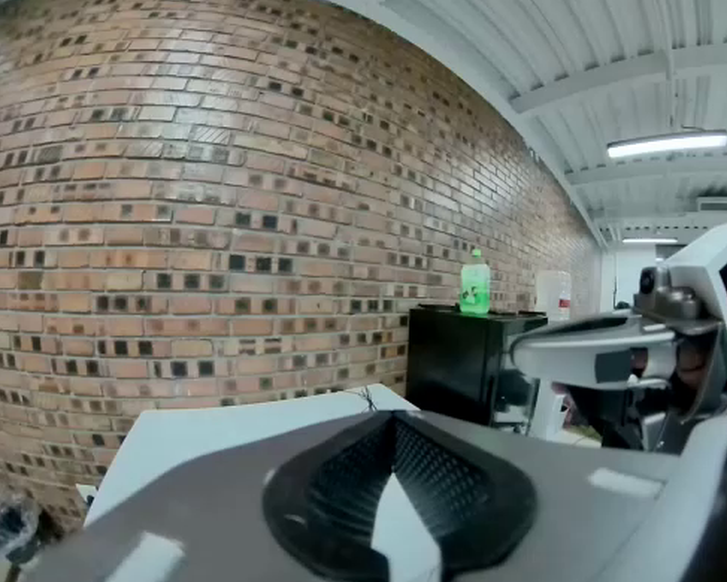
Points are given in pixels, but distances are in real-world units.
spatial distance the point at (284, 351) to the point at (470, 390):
57 centimetres.
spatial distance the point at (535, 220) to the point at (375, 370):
168 centimetres.
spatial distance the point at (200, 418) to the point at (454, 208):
122 centimetres.
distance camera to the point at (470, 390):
58 centimetres.
